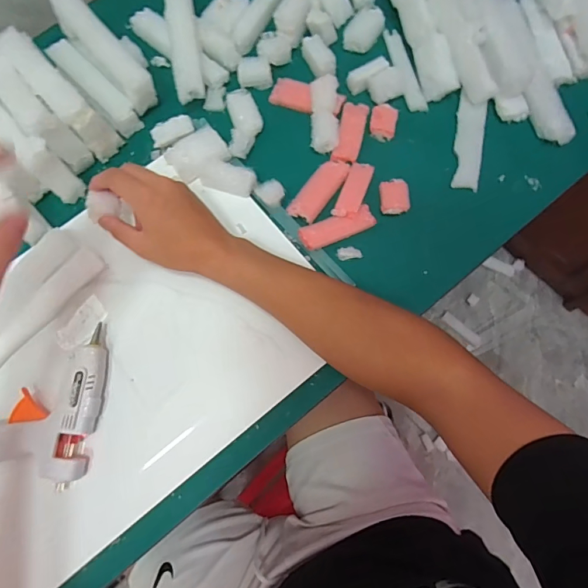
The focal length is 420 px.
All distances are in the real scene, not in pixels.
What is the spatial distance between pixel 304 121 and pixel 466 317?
0.832m

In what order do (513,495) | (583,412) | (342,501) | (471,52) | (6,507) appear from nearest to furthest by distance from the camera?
(513,495) → (6,507) → (471,52) → (342,501) → (583,412)

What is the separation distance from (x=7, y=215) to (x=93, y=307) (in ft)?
0.578

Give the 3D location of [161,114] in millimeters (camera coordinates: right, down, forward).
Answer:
(-156, -211, 498)

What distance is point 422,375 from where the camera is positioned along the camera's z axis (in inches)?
13.24

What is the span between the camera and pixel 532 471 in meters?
0.262

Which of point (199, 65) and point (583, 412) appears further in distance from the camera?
point (583, 412)

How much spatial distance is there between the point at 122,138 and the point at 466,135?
386 mm

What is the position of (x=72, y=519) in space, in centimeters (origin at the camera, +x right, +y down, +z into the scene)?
(-19.8, 20.2, 37.9)

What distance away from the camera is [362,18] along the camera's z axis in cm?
49.6

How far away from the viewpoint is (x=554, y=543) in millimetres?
236

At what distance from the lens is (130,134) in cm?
49.4

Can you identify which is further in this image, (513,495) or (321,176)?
(321,176)

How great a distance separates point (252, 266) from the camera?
15.25 inches

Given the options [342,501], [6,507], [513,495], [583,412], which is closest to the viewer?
[513,495]

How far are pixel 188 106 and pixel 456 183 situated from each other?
1.036 ft

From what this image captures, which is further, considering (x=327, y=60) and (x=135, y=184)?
(x=327, y=60)

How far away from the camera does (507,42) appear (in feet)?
1.459

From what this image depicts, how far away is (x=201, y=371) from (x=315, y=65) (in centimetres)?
36.8

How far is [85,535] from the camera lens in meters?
0.378

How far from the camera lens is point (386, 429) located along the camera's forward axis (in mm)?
550

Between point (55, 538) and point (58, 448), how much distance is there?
7.9cm

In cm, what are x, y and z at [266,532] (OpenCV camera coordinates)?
(-3.6, 30.8, 54.6)
